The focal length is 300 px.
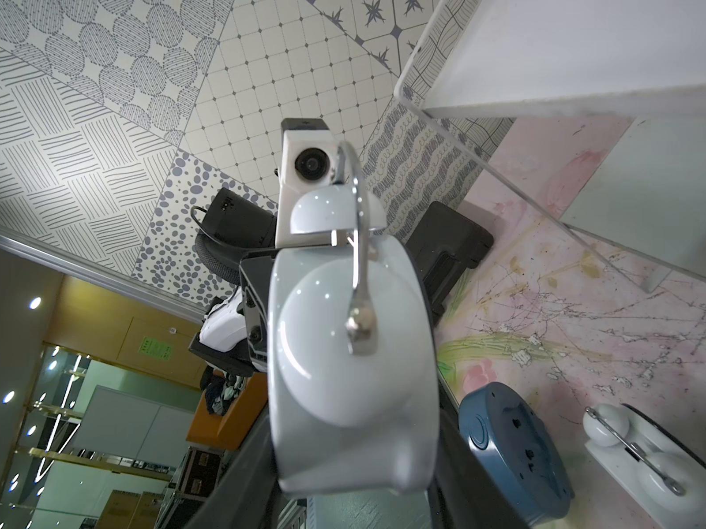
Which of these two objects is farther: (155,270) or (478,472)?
(155,270)

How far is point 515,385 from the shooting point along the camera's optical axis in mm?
425

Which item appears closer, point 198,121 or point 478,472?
point 478,472

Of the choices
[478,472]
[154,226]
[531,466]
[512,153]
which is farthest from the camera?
[154,226]

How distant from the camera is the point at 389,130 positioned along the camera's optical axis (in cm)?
66.1

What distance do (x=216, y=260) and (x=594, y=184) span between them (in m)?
0.352

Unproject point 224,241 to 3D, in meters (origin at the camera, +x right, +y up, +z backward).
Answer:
(-0.114, 0.019, -0.262)

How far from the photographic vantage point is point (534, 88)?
11.8cm

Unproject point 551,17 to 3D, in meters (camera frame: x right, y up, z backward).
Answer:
(0.085, 0.099, -0.126)

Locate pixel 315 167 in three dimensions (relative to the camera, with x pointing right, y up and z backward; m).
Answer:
(-0.023, 0.056, -0.183)

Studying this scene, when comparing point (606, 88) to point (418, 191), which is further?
point (418, 191)

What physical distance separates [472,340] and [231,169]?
57.8cm

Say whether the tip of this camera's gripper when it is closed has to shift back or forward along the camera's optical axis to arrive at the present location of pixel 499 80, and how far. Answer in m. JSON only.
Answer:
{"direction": "forward", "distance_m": 0.046}

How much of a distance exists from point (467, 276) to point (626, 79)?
53.2 cm

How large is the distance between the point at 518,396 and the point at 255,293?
0.356 m

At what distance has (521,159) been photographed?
586 mm

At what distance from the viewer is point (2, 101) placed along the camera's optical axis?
52.5 centimetres

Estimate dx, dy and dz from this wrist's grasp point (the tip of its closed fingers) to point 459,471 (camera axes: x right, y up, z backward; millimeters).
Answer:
(25, 3, 25)

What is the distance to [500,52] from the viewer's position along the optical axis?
15.0 centimetres

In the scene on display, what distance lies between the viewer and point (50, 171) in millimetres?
583

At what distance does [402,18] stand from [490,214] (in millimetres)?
405

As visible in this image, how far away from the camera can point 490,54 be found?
0.525 ft

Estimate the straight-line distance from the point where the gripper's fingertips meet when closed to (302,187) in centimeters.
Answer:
13.4

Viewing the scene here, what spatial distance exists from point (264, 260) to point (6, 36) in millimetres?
706

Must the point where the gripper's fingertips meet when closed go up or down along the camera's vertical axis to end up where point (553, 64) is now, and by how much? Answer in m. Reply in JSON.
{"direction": "up", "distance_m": 0.121}

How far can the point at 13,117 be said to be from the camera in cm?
53.8

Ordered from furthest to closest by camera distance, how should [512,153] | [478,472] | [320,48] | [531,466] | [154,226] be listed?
[154,226] > [512,153] > [320,48] > [531,466] > [478,472]
